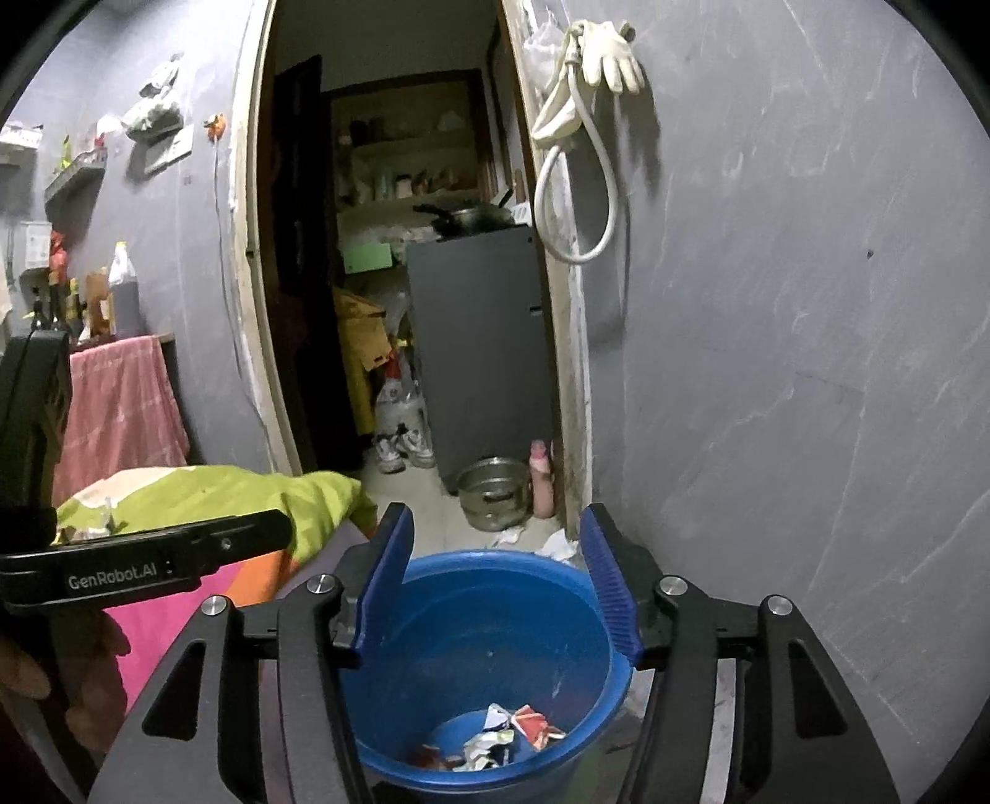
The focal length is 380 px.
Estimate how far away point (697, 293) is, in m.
0.515
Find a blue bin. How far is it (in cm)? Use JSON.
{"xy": [510, 629], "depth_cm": 39.0}
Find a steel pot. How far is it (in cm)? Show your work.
Location: (493, 487)
Edge pixels: (491, 457), (498, 531)
Span in the image = √((498 - 491)² + (531 - 457)²) = 74 px
Actual span ≈ 22.8 cm
Distance = focal length · actual span / span in the image = 380 · 22.8 / 74 = 117.1 cm
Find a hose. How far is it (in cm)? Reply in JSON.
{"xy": [606, 166], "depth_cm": 59.1}
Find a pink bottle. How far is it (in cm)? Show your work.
Location: (541, 470)
Edge pixels: (538, 440), (545, 518)
Span in the image = √((545 - 538)² + (518 - 440)²) = 78 px
Actual span ≈ 23.9 cm
Distance = focal length · actual span / span in the image = 380 · 23.9 / 78 = 116.4 cm
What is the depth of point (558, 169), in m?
0.699
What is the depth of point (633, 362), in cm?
78.3
